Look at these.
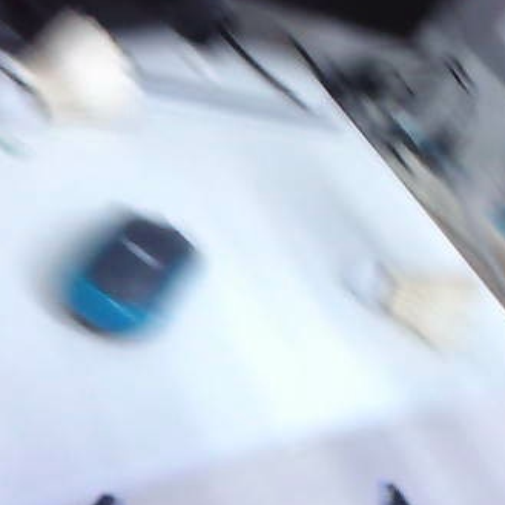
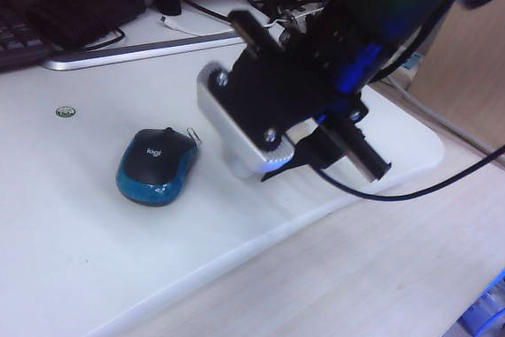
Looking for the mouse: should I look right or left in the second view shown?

left

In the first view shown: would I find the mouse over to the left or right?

left

